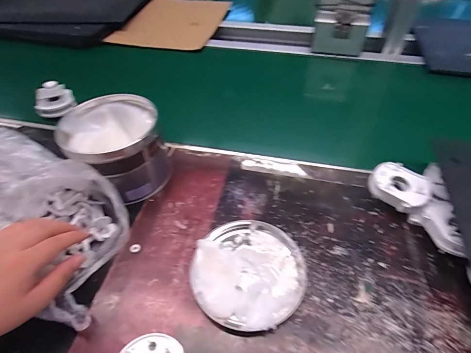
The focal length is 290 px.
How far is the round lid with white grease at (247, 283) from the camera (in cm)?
33.5
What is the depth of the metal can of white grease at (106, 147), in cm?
41.8
